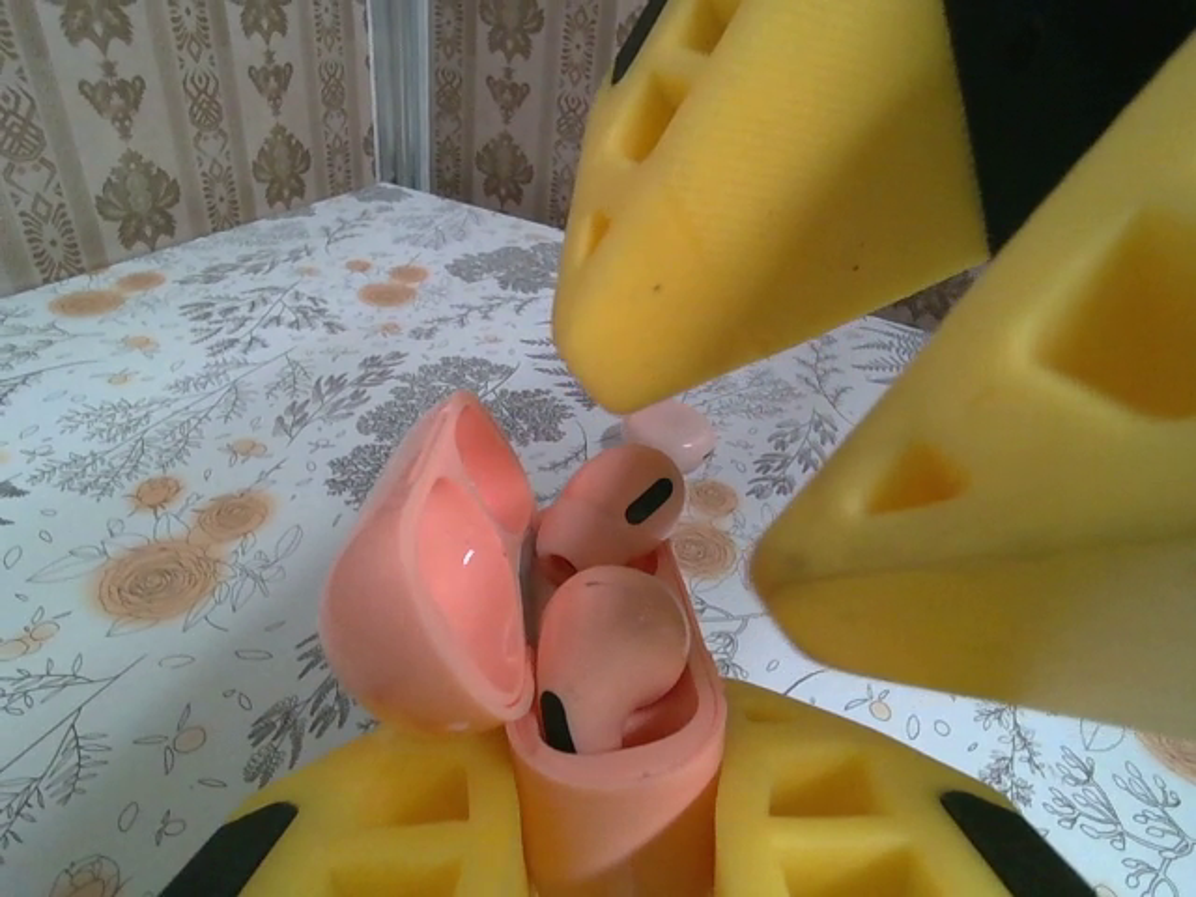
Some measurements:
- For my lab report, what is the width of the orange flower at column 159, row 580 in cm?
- 4.2cm.
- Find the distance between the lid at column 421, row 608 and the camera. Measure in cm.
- 5.5cm.
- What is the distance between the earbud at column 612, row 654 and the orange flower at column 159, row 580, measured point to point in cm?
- 27.6cm.
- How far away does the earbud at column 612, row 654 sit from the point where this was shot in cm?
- 6.7cm.
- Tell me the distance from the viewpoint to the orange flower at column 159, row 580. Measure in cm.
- 27.9cm.
